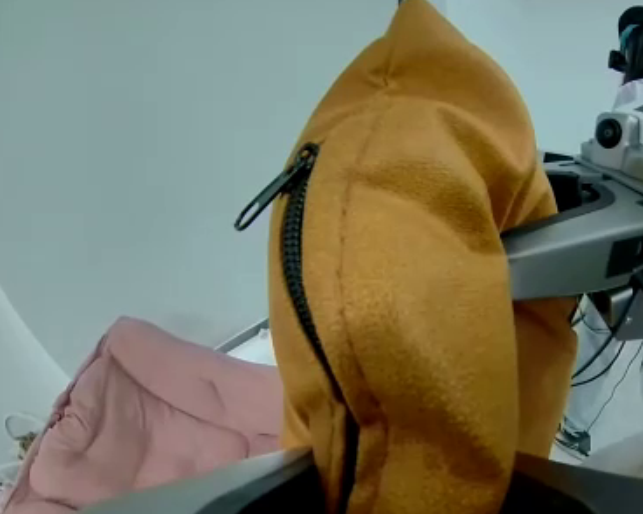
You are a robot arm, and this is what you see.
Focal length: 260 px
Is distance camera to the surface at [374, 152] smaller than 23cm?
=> Yes.
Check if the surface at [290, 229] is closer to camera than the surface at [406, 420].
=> No.
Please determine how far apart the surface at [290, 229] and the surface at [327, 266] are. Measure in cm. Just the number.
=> 2.7
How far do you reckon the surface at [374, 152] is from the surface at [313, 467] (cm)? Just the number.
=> 11.3
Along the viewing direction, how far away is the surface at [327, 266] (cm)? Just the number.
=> 8.3
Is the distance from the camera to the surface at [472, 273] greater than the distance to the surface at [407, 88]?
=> No.
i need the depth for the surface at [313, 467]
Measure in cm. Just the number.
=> 7.5
